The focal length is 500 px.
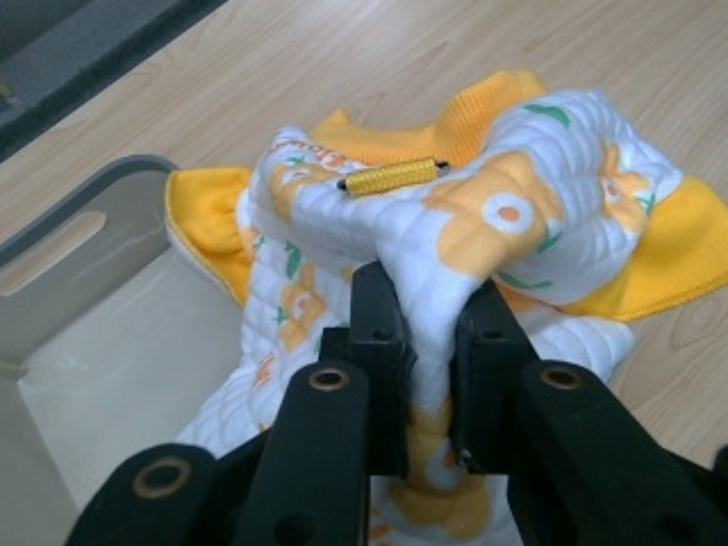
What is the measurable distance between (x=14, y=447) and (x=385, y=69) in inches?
14.74

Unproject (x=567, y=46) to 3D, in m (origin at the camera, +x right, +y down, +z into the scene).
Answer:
(0.163, -0.181, 0.392)

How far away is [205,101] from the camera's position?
1.369ft

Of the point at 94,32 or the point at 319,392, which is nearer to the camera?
the point at 319,392

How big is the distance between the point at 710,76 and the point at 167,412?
1.514 feet

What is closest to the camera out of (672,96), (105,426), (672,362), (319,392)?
(319,392)

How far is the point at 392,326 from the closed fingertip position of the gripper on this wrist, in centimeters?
3.2

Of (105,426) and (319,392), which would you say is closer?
(319,392)

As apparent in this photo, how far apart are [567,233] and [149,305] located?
1.046 feet

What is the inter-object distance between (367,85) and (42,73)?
4.116 feet

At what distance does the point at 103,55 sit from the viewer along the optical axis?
1.263 metres

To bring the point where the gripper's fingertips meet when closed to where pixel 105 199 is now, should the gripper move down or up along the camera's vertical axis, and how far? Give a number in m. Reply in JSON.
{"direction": "up", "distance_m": 0.053}

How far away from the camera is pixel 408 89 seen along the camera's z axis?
1.298 ft

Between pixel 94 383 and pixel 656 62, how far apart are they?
477 mm

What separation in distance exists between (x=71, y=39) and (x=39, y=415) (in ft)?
4.330

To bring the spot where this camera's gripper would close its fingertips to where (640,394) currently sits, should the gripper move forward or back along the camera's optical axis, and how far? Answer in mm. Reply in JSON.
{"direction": "forward", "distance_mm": 182}

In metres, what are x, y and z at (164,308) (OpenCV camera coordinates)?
(-0.142, 0.025, 0.352)

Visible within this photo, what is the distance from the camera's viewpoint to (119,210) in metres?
0.315

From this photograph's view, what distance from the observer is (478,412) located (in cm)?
7.9

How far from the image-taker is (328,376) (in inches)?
2.91

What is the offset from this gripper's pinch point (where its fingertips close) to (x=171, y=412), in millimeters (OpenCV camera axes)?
(-137, 85, 212)

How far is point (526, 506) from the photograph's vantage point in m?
0.072

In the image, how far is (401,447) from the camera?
0.082 meters

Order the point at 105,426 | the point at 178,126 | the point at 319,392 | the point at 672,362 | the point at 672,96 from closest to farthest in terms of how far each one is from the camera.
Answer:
the point at 319,392 → the point at 672,362 → the point at 105,426 → the point at 672,96 → the point at 178,126

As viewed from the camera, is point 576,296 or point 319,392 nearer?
point 319,392

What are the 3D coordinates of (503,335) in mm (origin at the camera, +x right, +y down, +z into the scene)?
(22, 10, 78)

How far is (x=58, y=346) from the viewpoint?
0.351 metres
